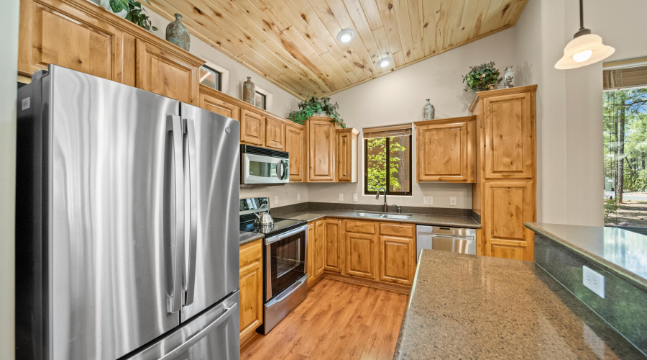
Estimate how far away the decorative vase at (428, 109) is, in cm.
310.9
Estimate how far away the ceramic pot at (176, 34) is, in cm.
160.6
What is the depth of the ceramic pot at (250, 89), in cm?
255.3
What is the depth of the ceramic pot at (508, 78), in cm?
240.8
